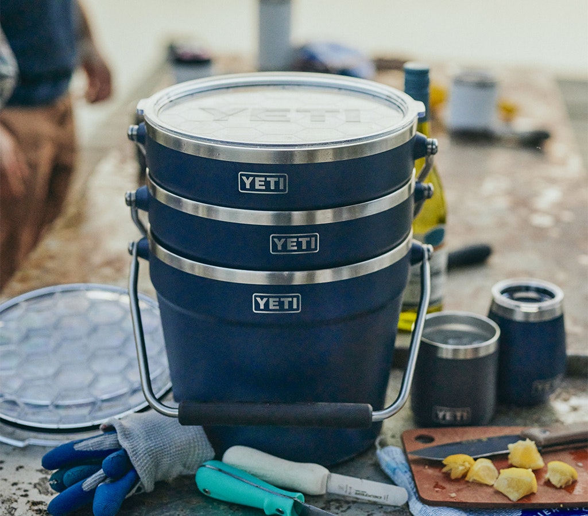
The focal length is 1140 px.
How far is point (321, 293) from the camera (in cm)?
101.0
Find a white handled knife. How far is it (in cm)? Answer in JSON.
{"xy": [310, 477], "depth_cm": 107.3}
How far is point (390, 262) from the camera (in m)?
1.045
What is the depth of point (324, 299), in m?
1.013
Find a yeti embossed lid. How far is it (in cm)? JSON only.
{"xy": [281, 117], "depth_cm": 108.4}
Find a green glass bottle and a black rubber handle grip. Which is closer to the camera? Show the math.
Green glass bottle: at (426, 214), depth ≈ 135.9 cm
Black rubber handle grip: at (277, 414), depth ≈ 103.3 cm
Compare the depths: 103.3 < 135.9
Closer: black rubber handle grip
